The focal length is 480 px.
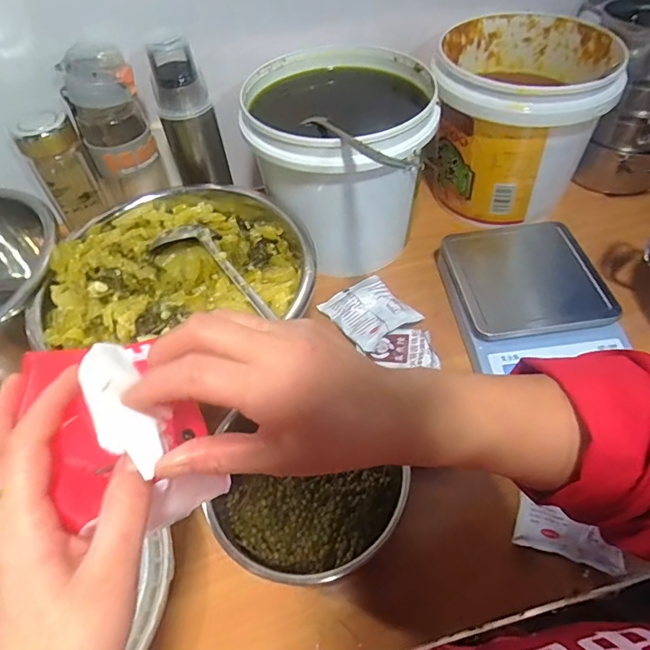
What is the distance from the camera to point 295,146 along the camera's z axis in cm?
46.4

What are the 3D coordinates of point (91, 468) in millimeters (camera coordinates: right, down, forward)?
(-111, 68, 236)

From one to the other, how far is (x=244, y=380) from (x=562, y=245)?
18.08 inches

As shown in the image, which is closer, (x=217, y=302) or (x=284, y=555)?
(x=284, y=555)

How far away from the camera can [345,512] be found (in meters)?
0.388

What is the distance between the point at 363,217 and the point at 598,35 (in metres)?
0.379

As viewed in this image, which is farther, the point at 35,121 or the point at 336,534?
the point at 35,121

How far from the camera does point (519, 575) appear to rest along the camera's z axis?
0.399 m

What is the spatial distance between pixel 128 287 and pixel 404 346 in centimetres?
27.6

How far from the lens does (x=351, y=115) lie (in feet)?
2.292

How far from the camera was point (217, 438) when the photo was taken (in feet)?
0.754

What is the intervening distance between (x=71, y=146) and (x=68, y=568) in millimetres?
494

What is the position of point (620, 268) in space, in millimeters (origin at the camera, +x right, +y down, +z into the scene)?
(357, -69, 571)

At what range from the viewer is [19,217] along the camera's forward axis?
21.39 inches

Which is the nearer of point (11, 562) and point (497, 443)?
point (11, 562)

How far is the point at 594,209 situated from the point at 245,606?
2.146ft

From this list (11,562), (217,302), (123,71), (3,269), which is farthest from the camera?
(3,269)

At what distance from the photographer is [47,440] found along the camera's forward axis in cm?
21.6

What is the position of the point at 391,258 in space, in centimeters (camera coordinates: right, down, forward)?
(8.4, -8.6, 60.6)

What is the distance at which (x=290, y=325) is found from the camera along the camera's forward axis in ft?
0.770

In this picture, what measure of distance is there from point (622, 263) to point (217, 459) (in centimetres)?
56.2

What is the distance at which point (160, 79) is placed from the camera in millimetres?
504

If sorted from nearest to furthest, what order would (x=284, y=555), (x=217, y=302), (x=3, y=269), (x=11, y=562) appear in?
(x=11, y=562), (x=284, y=555), (x=217, y=302), (x=3, y=269)
